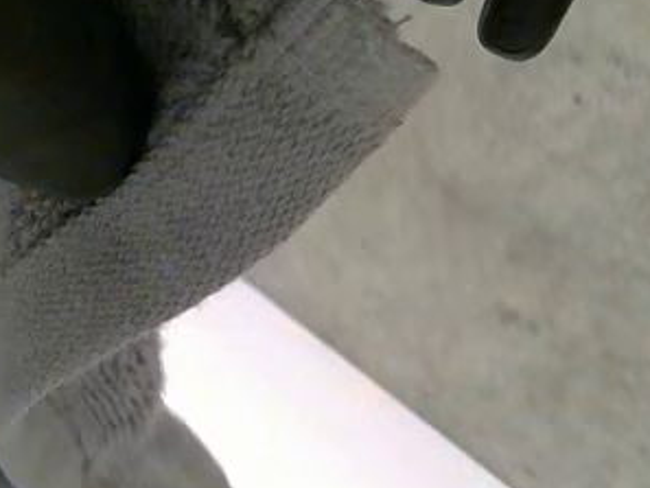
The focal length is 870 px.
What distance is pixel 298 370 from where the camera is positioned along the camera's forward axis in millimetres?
648

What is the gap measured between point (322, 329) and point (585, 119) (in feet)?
0.835

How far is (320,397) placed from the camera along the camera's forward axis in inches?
25.00

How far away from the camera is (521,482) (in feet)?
2.259

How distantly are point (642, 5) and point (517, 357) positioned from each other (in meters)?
0.264

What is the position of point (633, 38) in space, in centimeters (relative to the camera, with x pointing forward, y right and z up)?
(63.6, 21.0, 14.2)

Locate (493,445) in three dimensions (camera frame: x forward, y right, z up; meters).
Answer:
(0.693, 0.127, -0.155)

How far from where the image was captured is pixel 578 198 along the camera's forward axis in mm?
657

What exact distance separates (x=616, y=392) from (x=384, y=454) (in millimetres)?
177

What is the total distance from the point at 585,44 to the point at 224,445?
0.379m

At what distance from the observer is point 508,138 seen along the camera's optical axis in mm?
667

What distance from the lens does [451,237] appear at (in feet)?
2.249

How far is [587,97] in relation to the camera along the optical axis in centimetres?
64.8

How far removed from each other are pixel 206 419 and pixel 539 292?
11.04 inches

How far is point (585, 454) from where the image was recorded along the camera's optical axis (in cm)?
67.4

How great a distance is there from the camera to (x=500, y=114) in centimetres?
66.6

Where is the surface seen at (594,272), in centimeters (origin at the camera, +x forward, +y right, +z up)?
(66.0, 19.0, -2.0)
